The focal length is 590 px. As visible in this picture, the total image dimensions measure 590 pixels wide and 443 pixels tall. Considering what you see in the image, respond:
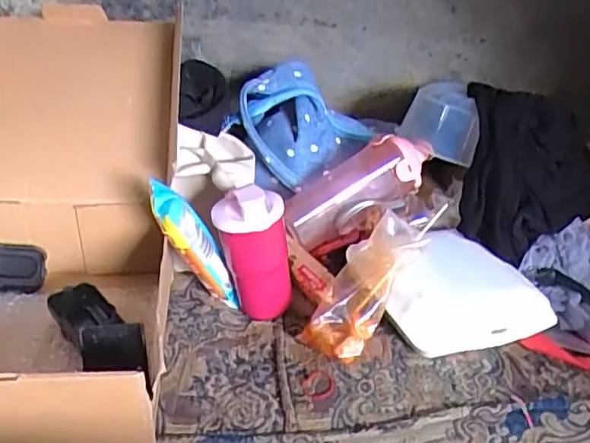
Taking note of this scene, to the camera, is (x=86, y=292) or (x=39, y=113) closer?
(x=86, y=292)

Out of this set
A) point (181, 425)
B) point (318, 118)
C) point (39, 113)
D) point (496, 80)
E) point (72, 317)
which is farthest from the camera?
point (496, 80)

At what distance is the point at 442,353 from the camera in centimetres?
61.3

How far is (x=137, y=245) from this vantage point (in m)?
0.675

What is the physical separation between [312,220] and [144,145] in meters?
0.225

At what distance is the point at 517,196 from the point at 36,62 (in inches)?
24.07

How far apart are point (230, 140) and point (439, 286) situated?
36.2cm

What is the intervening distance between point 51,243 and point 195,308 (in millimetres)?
180

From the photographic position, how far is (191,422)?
1.735 ft

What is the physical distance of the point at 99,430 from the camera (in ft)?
1.521

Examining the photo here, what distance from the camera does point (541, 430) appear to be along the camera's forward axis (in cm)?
54.8

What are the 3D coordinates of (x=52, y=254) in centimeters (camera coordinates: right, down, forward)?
(-27.8, 3.8, 67.5)

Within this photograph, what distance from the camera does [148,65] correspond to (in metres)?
0.664

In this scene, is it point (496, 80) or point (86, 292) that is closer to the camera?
point (86, 292)

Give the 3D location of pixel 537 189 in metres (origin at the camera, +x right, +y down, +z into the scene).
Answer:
(0.289, -0.038, 0.700)

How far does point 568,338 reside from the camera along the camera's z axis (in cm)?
65.3

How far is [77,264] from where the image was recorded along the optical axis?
0.685 m

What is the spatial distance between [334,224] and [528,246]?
0.763 ft

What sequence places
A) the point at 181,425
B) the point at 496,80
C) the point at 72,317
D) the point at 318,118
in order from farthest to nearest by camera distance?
the point at 496,80
the point at 318,118
the point at 72,317
the point at 181,425

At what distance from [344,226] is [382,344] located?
0.171 metres

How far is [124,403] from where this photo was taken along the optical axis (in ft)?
1.474

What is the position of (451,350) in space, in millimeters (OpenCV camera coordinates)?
(163, 135, 615)

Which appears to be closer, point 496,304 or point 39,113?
point 496,304
